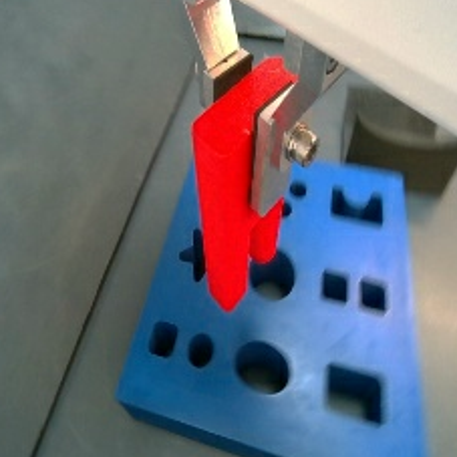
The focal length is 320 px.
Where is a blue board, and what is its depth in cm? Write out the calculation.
Location: (315, 373)
Edges: (137, 329), (413, 329)
Span in pixels = 413 - 137 = 276 px
Actual span ~ 23.0 cm
Depth = focal length * actual span / span in pixels = 320 * 23.0 / 276 = 26.7 cm
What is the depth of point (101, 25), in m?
0.403
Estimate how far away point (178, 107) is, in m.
0.482
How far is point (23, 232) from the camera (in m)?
0.294
